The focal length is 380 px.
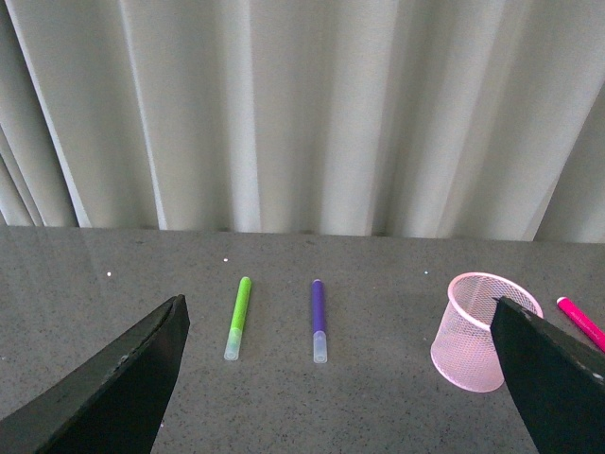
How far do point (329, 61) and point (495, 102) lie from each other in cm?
26.1

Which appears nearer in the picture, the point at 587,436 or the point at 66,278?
the point at 587,436

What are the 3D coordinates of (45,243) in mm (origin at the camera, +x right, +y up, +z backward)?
(-413, -19, -601)

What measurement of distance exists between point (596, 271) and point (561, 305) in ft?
0.486

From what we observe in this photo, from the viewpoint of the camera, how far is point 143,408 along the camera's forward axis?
0.256 feet

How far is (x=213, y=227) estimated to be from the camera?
0.689 meters

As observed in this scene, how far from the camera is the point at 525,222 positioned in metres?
0.647

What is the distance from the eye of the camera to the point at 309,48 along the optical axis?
0.515 m

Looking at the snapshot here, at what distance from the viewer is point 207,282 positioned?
1.764ft

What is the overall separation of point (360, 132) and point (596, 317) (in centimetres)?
41.7

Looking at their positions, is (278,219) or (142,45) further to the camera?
(278,219)

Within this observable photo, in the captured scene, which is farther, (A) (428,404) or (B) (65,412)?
(A) (428,404)

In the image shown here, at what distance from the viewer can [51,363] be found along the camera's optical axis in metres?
0.406

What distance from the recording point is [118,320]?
18.37 inches

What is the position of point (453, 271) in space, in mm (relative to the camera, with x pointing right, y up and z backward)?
(237, -63, -588)

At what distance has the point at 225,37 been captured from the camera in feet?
1.646

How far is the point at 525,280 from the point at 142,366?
62.9 cm

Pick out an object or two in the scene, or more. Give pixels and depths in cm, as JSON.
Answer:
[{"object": "cup", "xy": [473, 326], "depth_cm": 36.1}]
